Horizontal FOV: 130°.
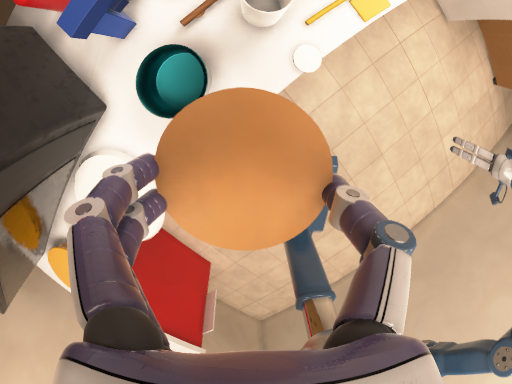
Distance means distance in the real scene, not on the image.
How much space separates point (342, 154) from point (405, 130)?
56.5cm

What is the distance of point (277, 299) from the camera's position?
2248mm

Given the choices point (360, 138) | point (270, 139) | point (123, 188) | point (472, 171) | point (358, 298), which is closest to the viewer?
point (358, 298)

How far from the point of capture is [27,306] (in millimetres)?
712

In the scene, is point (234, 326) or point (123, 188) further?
point (234, 326)

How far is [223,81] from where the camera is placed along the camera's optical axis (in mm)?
421

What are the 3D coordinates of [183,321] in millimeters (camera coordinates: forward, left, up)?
(1259, 476, -850)

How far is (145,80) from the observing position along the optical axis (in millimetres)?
351

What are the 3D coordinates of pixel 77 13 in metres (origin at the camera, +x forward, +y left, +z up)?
(0.185, 0.270, 0.270)

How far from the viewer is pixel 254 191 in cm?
12.3

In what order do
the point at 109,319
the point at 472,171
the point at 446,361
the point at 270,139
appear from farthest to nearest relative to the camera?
the point at 472,171 > the point at 446,361 > the point at 270,139 > the point at 109,319

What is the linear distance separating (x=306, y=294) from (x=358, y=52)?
140.0 centimetres

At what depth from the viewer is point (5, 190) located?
0.617 feet

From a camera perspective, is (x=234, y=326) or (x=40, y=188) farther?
(x=234, y=326)

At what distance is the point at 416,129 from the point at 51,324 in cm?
285.4

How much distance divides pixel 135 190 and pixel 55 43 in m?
0.619

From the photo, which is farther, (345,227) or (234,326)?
(234,326)

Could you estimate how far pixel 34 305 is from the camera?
2.491 feet

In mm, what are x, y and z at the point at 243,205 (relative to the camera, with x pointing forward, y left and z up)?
(128, 7, -8)

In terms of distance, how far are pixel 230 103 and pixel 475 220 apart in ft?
7.775

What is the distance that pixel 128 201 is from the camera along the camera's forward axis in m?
0.089

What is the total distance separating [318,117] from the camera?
4.404ft

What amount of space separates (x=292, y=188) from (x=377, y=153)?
1.637 metres
